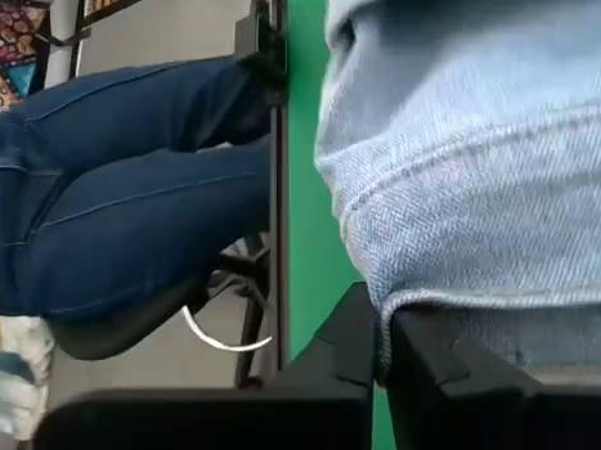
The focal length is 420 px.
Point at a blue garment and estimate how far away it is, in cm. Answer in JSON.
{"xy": [83, 211], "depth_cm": 57.3}
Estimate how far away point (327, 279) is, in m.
0.340
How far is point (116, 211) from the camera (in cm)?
57.1
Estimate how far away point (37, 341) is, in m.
1.692
